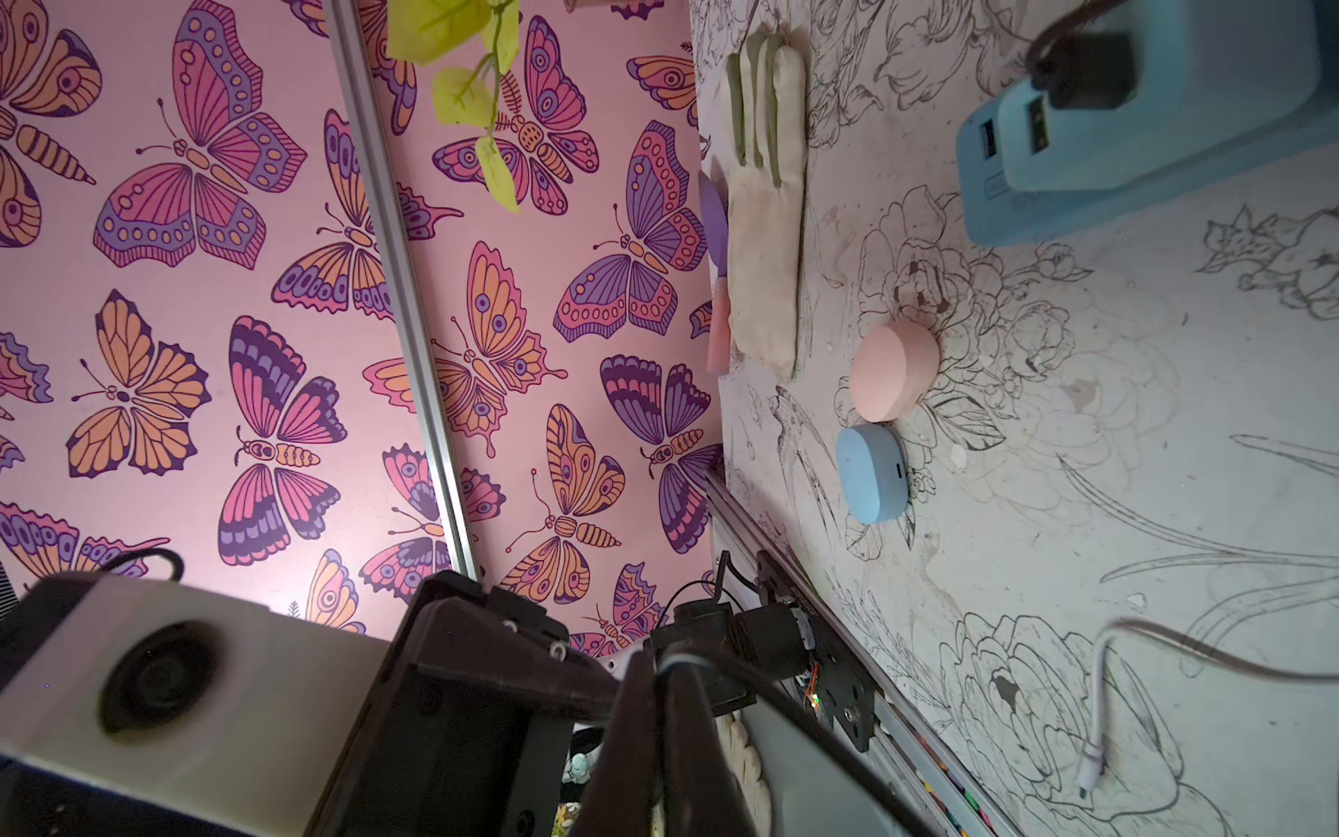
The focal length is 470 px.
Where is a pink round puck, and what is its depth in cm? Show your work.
Position in the image: (893, 370)
Edges: (856, 352), (927, 390)
Apparent size = √((927 − 856)² + (390 − 352)²) = 81 px
Actual size ≈ 4.3 cm
Distance from the camera = focal length × actual size / apparent size = 470 × 4.3 / 81 = 25.0 cm
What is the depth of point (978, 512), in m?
0.244
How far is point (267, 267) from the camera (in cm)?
58.5
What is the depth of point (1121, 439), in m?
0.175
